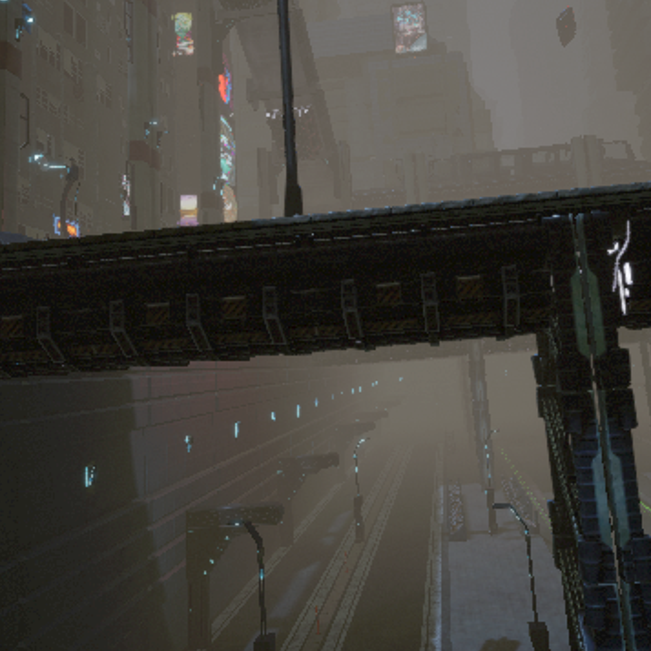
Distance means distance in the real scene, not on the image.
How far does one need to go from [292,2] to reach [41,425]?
36.3 metres

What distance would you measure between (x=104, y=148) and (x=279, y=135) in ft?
47.3

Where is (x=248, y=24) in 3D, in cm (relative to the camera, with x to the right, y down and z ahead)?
(-540, -2230, 4240)

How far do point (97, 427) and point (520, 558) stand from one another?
2075 cm

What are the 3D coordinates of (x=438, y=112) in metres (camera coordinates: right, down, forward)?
(14.23, -26.53, 69.05)

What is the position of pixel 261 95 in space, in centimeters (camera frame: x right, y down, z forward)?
(-489, -1876, 4691)

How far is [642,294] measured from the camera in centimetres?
907

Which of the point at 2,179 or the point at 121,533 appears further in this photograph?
the point at 2,179

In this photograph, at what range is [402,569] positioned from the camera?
94.5 feet

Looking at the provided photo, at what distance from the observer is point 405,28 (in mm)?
73948

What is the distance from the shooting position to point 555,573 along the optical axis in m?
25.9

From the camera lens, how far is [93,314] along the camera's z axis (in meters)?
10.7

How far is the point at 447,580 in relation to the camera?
26.7 metres

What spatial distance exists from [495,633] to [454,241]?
17.6m

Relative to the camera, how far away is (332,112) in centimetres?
7664

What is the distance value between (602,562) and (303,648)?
51.9ft

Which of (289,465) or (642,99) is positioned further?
(642,99)

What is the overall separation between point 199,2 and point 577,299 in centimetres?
4061

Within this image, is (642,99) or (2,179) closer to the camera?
(2,179)

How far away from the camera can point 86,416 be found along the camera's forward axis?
17.7m

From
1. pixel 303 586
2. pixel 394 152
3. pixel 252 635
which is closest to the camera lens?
pixel 252 635

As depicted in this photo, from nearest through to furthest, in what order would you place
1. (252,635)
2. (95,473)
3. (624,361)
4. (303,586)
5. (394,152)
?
1. (624,361)
2. (95,473)
3. (252,635)
4. (303,586)
5. (394,152)

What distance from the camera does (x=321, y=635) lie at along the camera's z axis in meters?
22.8
